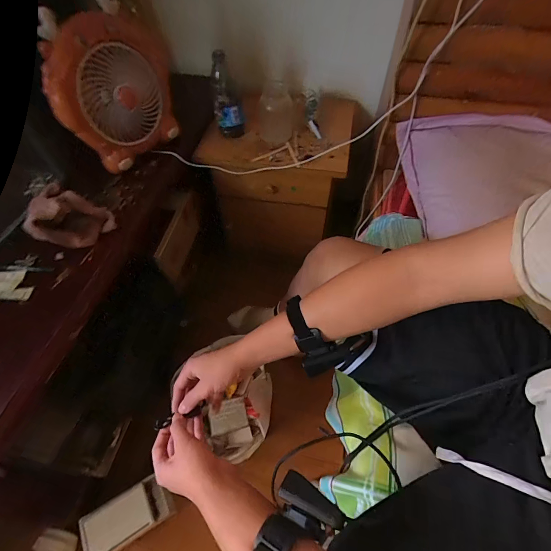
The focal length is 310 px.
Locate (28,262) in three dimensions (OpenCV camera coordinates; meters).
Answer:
(-0.451, -0.024, 0.564)

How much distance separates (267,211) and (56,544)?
3.067ft

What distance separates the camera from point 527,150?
27.48 inches

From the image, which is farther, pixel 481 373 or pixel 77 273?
pixel 77 273

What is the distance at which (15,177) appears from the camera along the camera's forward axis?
2.122 ft

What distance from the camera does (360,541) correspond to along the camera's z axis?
1.105ft

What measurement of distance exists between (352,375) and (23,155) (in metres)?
0.785

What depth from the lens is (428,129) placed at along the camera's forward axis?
72.7 centimetres

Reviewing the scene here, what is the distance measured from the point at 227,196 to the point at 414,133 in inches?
20.02

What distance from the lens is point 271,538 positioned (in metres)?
0.291

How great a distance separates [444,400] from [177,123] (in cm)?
76.1

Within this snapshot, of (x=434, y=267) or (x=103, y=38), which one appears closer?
(x=434, y=267)

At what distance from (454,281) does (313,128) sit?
59.8cm

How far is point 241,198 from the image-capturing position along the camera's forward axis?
2.922 ft

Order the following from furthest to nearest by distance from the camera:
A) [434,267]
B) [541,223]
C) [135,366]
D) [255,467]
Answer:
[255,467] → [135,366] → [434,267] → [541,223]

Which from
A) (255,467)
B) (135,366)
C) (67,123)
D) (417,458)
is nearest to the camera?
(417,458)

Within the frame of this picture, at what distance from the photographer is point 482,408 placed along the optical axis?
0.388m

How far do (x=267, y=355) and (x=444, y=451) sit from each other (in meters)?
0.248

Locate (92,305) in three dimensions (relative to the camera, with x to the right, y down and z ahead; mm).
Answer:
(-382, 62, 643)

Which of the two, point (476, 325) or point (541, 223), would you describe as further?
point (476, 325)

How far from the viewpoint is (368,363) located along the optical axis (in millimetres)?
489

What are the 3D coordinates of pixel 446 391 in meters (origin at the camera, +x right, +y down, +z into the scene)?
(0.231, 0.157, 0.418)

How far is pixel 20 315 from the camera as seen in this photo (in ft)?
1.919
